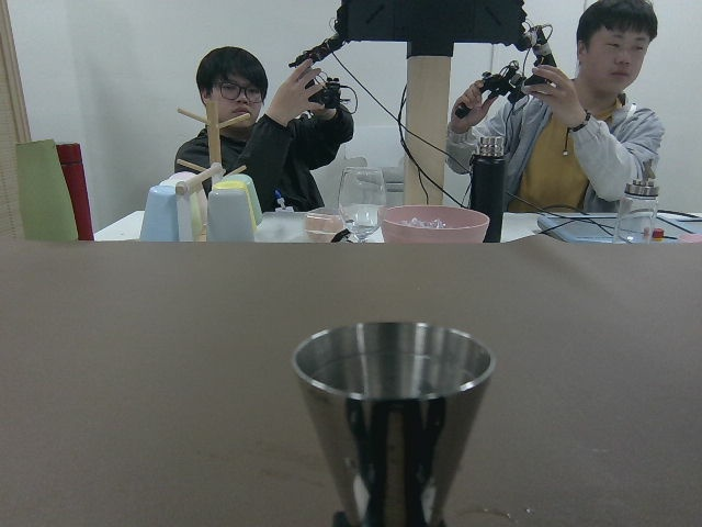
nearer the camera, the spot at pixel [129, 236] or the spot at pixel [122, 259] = The spot at pixel [122, 259]
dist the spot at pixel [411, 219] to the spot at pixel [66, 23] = 2154 mm
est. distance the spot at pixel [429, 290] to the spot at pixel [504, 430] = 239 mm
